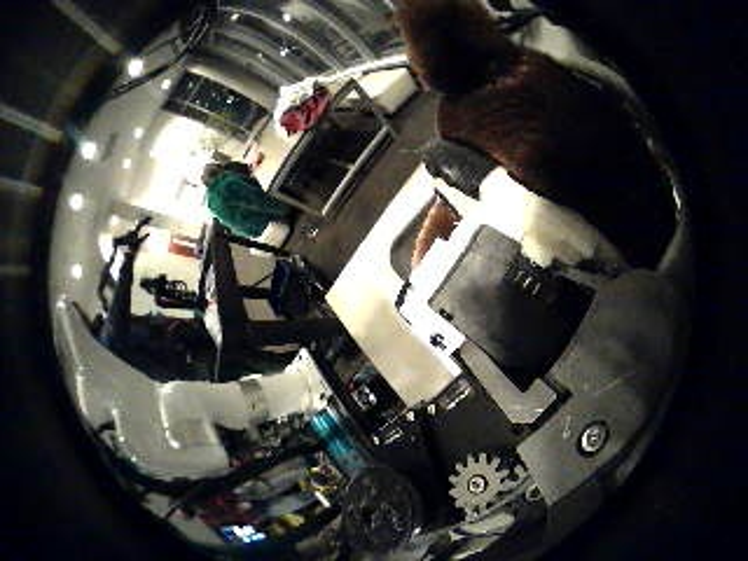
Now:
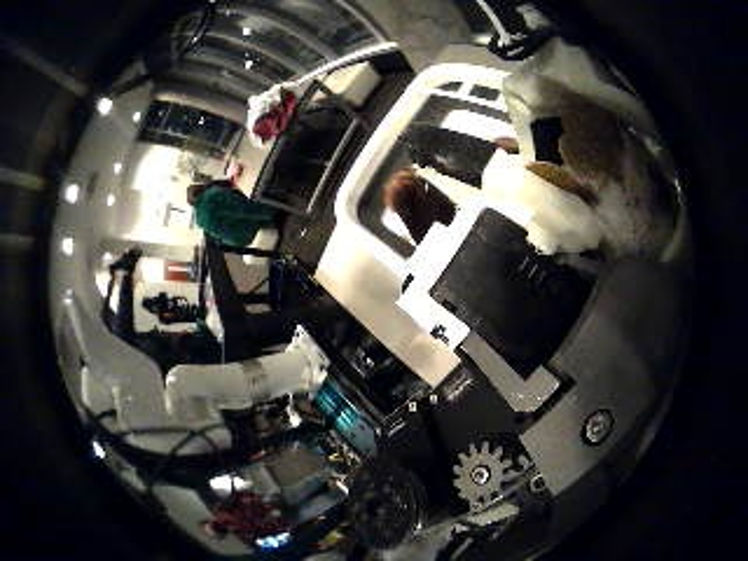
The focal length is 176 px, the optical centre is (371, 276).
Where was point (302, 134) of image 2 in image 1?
[329, 132]
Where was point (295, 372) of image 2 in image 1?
[295, 396]
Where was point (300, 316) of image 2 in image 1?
[303, 333]
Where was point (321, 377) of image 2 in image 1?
[320, 405]
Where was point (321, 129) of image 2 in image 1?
[348, 130]
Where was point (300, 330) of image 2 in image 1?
[304, 354]
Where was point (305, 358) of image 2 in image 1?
[305, 382]
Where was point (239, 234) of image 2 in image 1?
[249, 226]
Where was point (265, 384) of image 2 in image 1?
[264, 407]
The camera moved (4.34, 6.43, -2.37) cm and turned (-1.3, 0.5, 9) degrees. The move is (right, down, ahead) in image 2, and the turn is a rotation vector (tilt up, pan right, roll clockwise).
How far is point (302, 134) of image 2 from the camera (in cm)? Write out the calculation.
In image 1: (329, 132)
Lens distortion: too large to triangulate
Depth by eye: about 183.6 cm
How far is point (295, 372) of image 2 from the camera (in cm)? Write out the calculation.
In image 1: (295, 396)
Lens distortion: too large to triangulate
Depth by eye: about 35.2 cm
